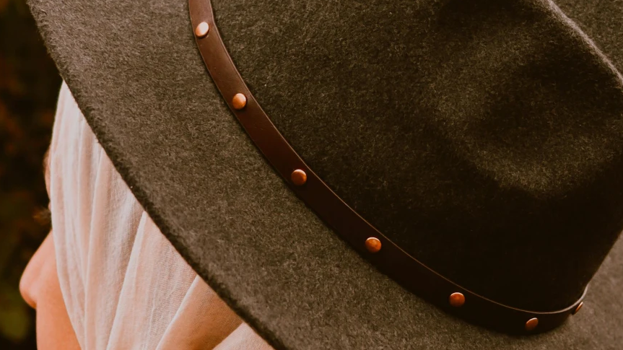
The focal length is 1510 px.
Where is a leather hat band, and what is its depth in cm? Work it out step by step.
Location: (333, 202)
Endpoints: (188, 9), (544, 331)
Apparent size = sqrt((544 - 188)**2 + (331 - 9)**2) = 480 px
True size ~ 19.8 cm
Depth = focal length * true size / apparent size = 1510 * 19.8 / 480 = 62.3 cm
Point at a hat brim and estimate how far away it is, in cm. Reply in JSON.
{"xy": [301, 271], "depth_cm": 60.1}
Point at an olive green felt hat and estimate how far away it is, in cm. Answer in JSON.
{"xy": [398, 143], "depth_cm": 60.5}
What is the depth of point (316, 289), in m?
0.598
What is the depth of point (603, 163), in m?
0.610
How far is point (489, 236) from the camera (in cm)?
61.3
